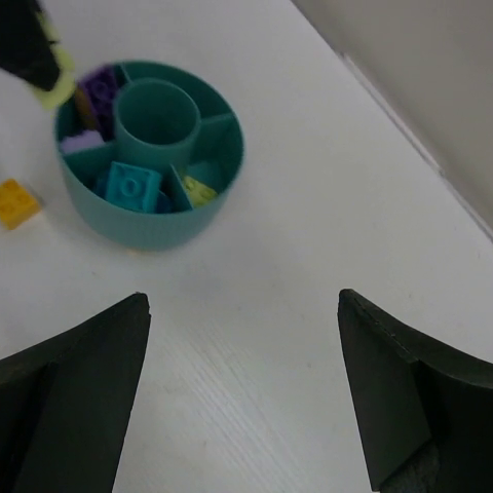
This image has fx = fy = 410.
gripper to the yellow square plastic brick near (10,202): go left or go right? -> left
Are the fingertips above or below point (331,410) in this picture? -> above
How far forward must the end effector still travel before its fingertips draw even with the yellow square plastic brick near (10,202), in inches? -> about 6.6 in
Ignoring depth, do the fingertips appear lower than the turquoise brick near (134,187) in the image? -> yes
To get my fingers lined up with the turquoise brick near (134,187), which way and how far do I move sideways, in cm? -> left by 8.6 cm
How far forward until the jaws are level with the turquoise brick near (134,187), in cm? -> about 14.9 cm
